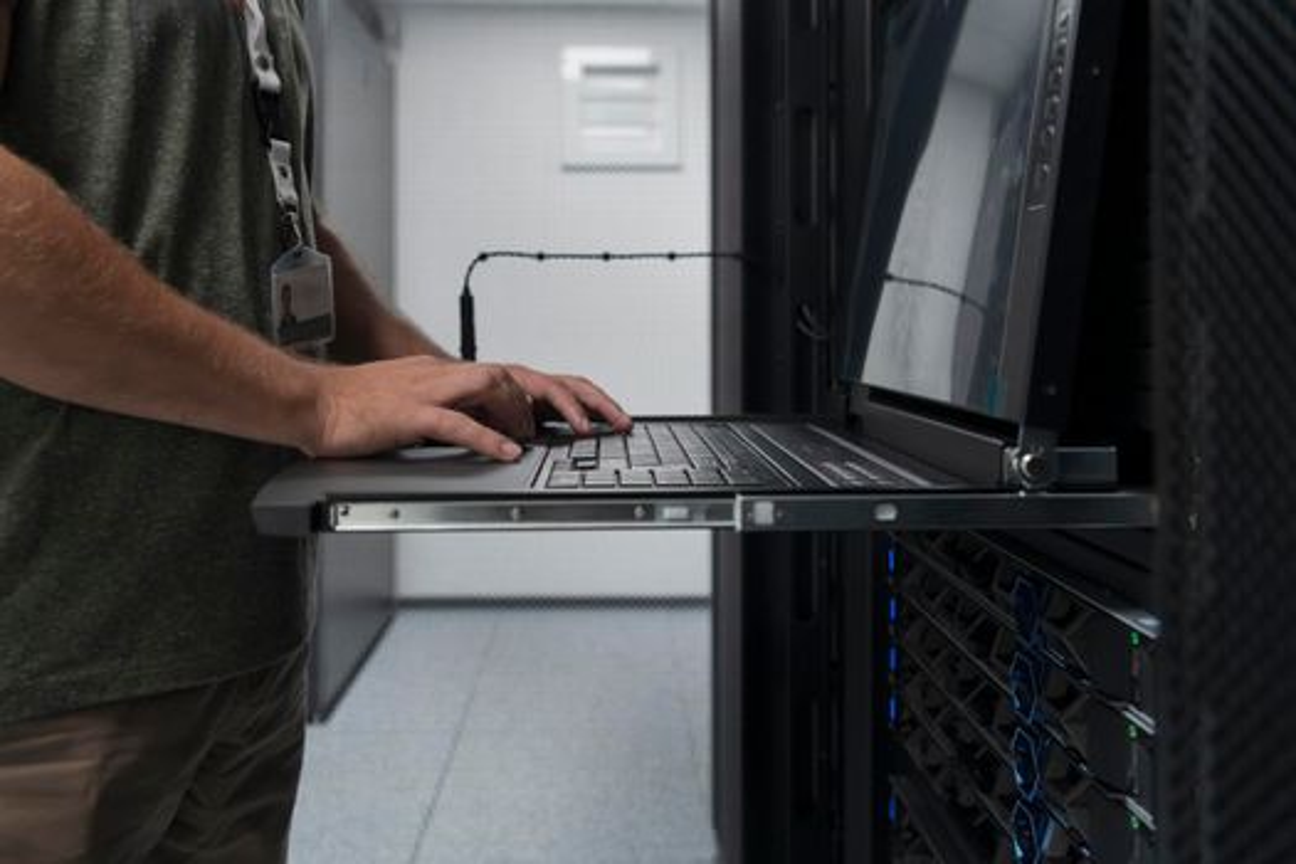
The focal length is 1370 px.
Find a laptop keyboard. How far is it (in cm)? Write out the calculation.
Pixel: (660, 460)
Opposite edges: (549, 460), (764, 460)
Span in pixels = 764 - 549 = 215 px
Real span: about 14.3 cm
Depth = focal length * real span / span in pixels = 1370 * 14.3 / 215 = 91.1 cm
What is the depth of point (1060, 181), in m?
0.760
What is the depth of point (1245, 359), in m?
0.530
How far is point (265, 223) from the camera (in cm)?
102.5
